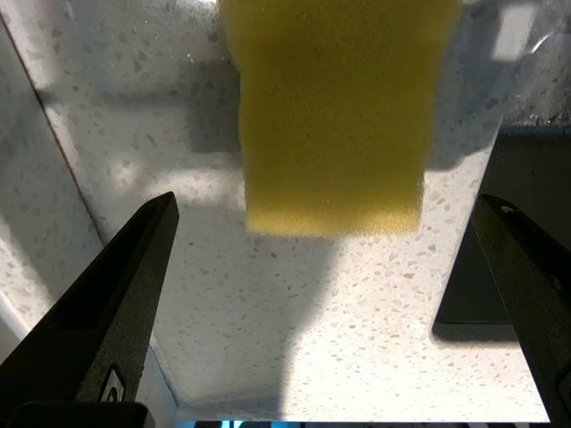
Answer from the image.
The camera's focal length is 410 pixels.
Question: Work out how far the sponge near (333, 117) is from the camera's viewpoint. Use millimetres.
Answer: 115 mm

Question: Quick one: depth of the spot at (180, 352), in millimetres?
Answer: 236 mm

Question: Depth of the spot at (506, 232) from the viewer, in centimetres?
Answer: 10.5 cm

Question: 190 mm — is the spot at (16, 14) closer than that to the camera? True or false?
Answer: true

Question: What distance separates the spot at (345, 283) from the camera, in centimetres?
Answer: 19.3 cm

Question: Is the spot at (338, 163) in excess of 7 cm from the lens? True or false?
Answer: true

